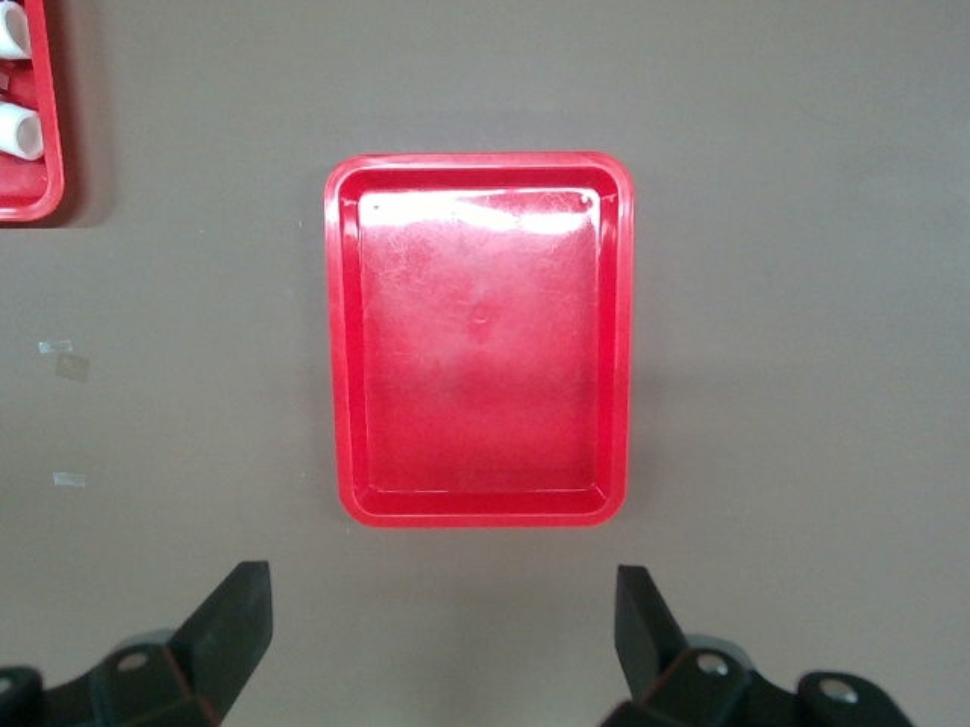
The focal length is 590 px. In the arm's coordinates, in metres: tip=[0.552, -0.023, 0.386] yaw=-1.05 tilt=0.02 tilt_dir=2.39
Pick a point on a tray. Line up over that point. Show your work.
Tray: pixel (479, 268)
Spot straight below the gripper: (481, 379)
Gap right in the picture ≈ 0.000 m
Gap up in the picture ≈ 0.103 m
Picture right, in the arm's axes = (cos(yaw), sin(yaw)) = (cos(-1.05), sin(-1.05)) = (0.498, -0.867)
Picture up, in the arm's axes = (-sin(yaw), cos(yaw)) = (0.867, 0.498)
Move = gap right × picture right + gap up × picture up = 0.000 × (0.498, -0.867) + 0.103 × (0.867, 0.498) = (0.089, 0.051) m
Target = tip + move = (0.552, -0.023) + (0.089, 0.051) = (0.641, 0.028) m
Distance to move = √(0.089² + 0.051²) = 0.103 m
Lined up already (within 0.02 m)? 0.103 ≥ 0.02, so no
